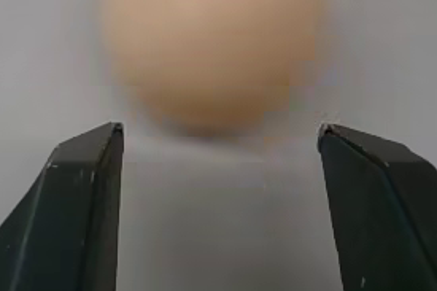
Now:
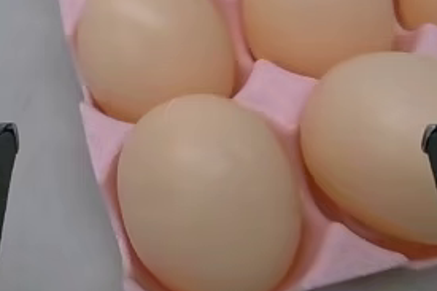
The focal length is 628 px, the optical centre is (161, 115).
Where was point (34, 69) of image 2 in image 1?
out of view
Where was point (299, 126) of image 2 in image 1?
out of view
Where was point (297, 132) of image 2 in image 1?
out of view
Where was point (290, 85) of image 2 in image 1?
out of view
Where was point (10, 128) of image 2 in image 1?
on the gripper
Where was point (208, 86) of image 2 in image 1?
out of view
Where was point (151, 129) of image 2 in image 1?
out of view
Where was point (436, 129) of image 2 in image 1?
on the gripper
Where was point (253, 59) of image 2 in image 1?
out of view
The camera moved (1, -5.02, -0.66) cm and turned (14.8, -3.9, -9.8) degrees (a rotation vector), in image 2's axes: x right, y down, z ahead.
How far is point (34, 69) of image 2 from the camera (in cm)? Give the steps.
Match in image 1: out of view, so can't triangulate
Depth by eye ≈ 19.0 cm
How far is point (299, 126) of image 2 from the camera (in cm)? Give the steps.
Match in image 1: out of view, so can't triangulate
Depth by eye ≈ 14.2 cm
